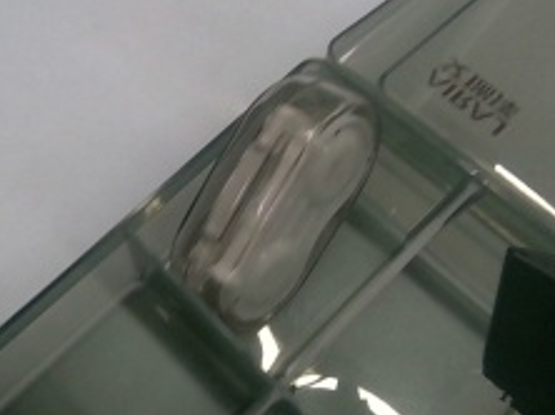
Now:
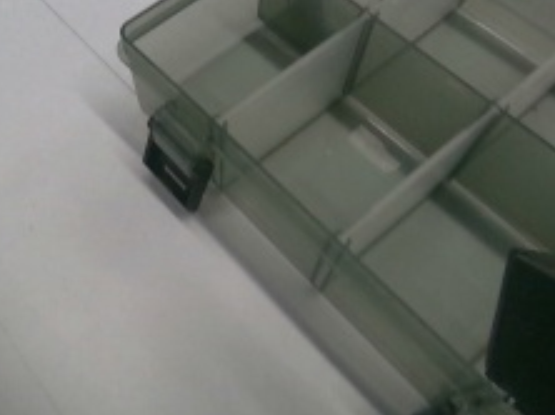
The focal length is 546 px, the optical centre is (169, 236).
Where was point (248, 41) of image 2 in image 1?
[128, 305]
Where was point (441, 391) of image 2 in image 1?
out of view
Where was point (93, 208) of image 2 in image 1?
out of view
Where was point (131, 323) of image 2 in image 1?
out of view
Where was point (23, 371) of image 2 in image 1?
out of view
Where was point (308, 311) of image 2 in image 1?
out of view
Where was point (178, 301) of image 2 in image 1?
out of view
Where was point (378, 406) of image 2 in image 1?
out of view
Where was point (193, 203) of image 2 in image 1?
out of view
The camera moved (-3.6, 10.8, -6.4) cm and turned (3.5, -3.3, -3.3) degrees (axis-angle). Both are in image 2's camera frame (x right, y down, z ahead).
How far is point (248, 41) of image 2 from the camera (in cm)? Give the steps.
Same point in image 1: (128, 305)
Lens distortion: small
With the camera's turn undone = (128, 305) rotated by (-3.5, 3.3, 3.3) degrees = (154, 337)
Parallax in y = 337 − 41 = 296 px
Pixels from centre = 337 − 236 = 101 px
Depth = (focal length × move down − pixels from centre × move ahead) ÷ parallax = (546 × 10.8 − 101 × (-6.4)) ÷ 296 = (5896.8 − (-646.4)) ÷ 296 = 6543.2 ÷ 296 = 22.1 cm
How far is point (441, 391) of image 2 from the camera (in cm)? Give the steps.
Same point in image 1: out of view, so can't triangulate
Estimated depth ≈ 14.2 cm
